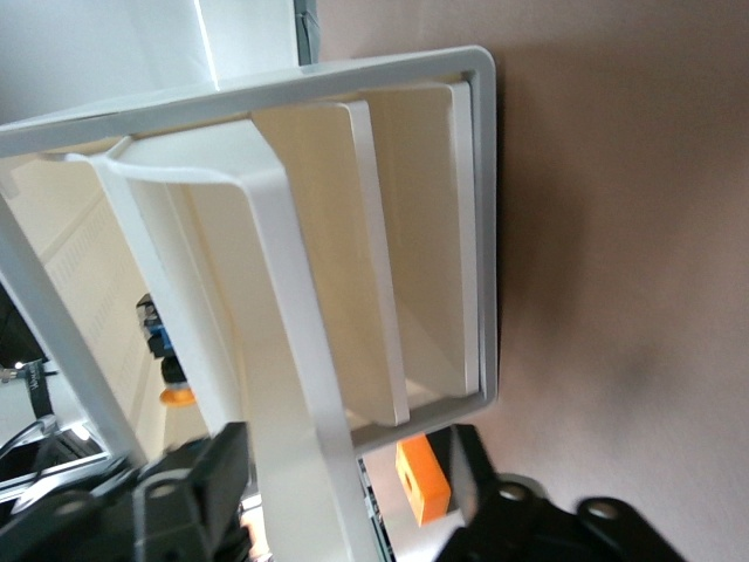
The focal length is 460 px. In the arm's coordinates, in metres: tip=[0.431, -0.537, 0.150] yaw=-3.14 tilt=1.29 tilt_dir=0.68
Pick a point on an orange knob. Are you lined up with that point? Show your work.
Orange knob: pixel (178, 397)
Going straight down, the gripper lands at: (678, 339)
Offset right in the image ≈ -0.148 m
Offset up in the image ≈ -0.119 m
Image right, in the arm's axes = (cos(yaw), sin(yaw)) = (cos(-3.14), sin(-3.14)) = (-1.000, -0.002)
Image up, in the arm's axes = (-sin(yaw), cos(yaw)) = (0.002, -1.000)
Move = offset right × image right + offset up × image up = -0.148 × (-1.000, -0.002) + (-0.119) × (0.002, -1.000) = (0.148, 0.119) m
Target = tip + move = (0.431, -0.537) + (0.148, 0.119) = (0.579, -0.418) m
Distance to move = √(0.148² + 0.119²) = 0.190 m
Lined up (within 0.02 m)? 0.190 ≥ 0.02, so no
